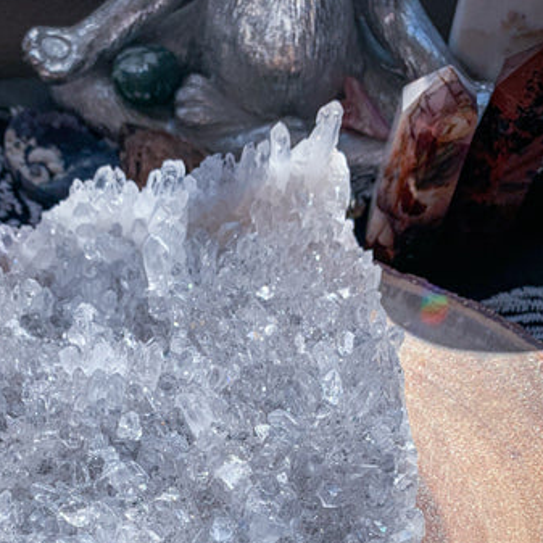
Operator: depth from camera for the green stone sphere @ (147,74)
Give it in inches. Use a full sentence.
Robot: Looking through the camera, the green stone sphere @ (147,74) is about 16.2 inches away.
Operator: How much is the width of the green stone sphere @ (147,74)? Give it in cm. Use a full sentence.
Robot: The real-world width of the green stone sphere @ (147,74) is close to 2.0 centimetres.
